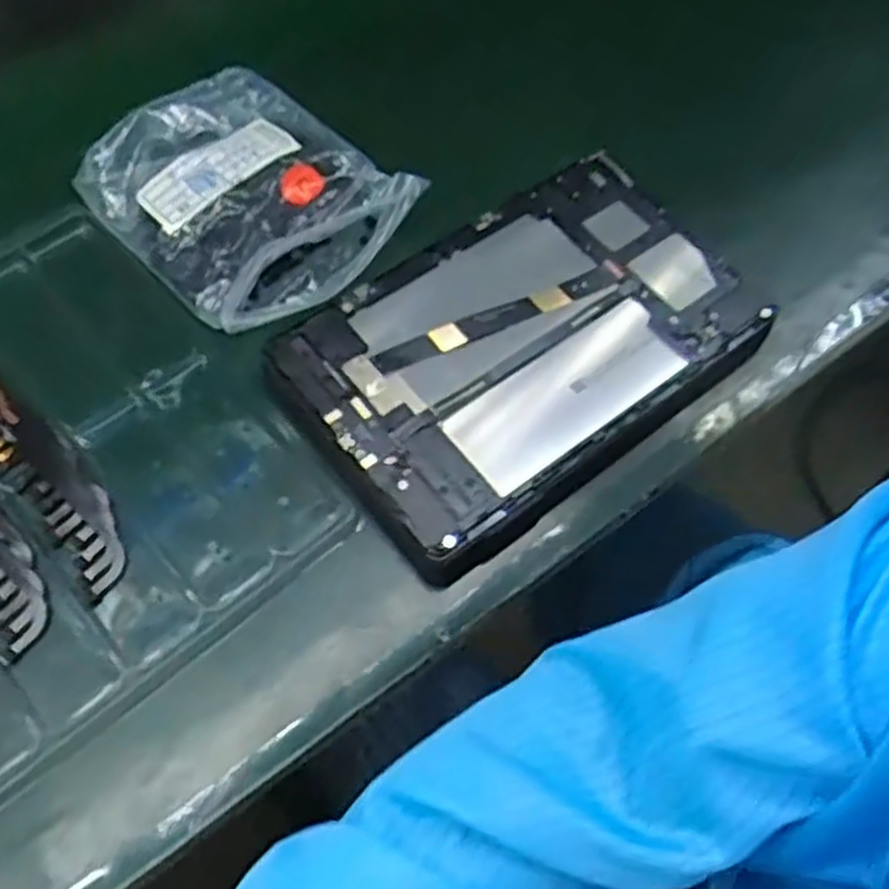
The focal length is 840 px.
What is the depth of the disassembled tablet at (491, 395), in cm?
44.8
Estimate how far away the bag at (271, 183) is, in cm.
49.0
